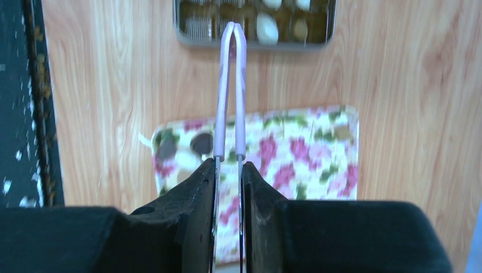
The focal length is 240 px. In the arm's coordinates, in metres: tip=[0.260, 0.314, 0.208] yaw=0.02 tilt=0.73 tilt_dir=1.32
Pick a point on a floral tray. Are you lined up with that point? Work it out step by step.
Floral tray: pixel (302, 140)
Going straight down, the gripper lands at: (203, 124)
Offset right in the image ≈ 0.142 m
Offset up in the image ≈ -0.030 m
Image right, in the arm's axes = (cos(yaw), sin(yaw)) = (cos(0.02), sin(0.02)) = (1.000, 0.020)
Image up, in the arm's axes = (-sin(yaw), cos(yaw)) = (-0.020, 1.000)
Move = offset right × image right + offset up × image up = 0.142 × (1.000, 0.020) + (-0.030) × (-0.020, 1.000) = (0.143, -0.027) m
Target = tip + move = (0.260, 0.314) + (0.143, -0.027) = (0.403, 0.287) m
Distance to move = √(0.143² + (-0.027)²) = 0.146 m
Lined up (within 0.02 m)? 0.146 ≥ 0.02, so no
